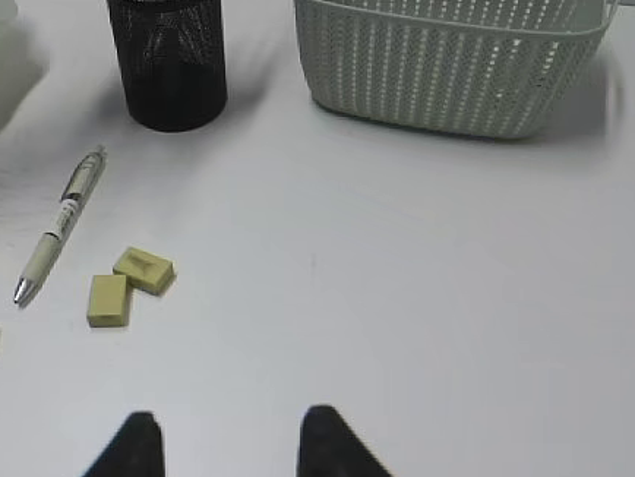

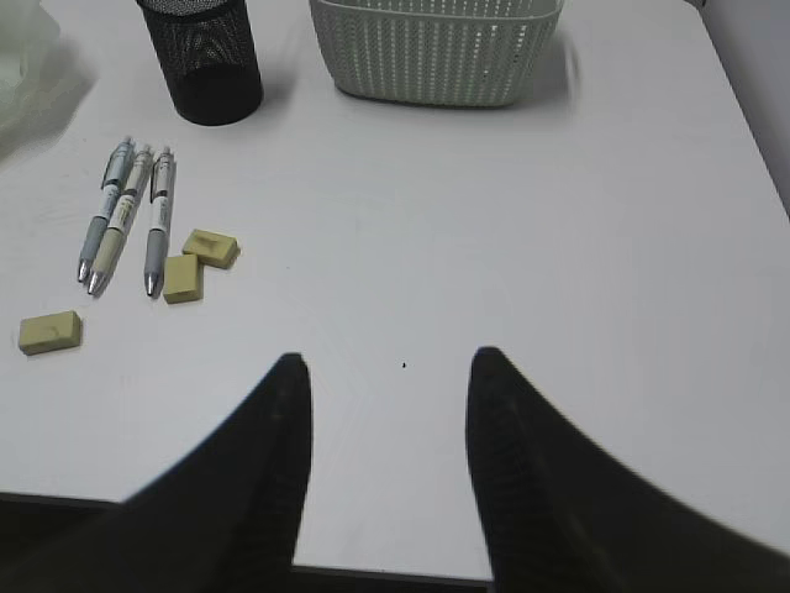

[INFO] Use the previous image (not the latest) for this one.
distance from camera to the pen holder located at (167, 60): 468 millimeters.
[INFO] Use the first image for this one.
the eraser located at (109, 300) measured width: 22 millimeters.
